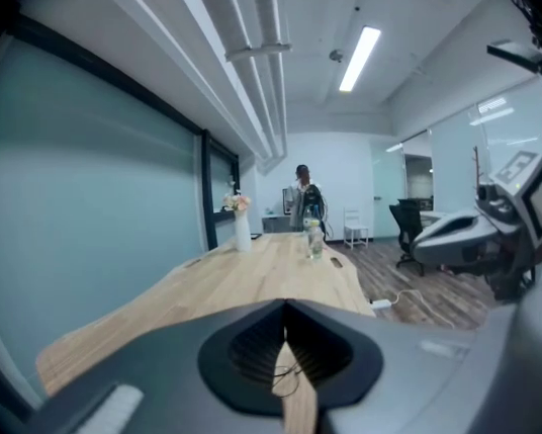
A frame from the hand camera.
**I want to know how far the long wooden tabletop at (259, 274) is from the camera.
a. 88.7 cm
b. 56.0 cm
c. 35.3 cm**
b

**Less than 68 cm between the lens and the spot at pixel (165, 172)?
a. No
b. Yes**
a

**If I'm looking through this camera, how far away is the spot at pixel (350, 278)?
a. 12.3 cm
b. 23.6 cm
c. 45.2 cm
d. 86.7 cm**
c

**Let me know the depth of the spot at pixel (198, 232).
a. 281.3 cm
b. 140.2 cm**
b

**Distance to the spot at pixel (268, 142) exceeds distance to the spot at pixel (219, 116) by how much?
a. 26.9 cm
b. 58.5 cm
c. 127.5 cm**
c

**Distance of the spot at pixel (314, 128) relative to the long wooden tabletop at (259, 274)?
a. 179.4 cm
b. 694.9 cm
c. 353.1 cm**
c

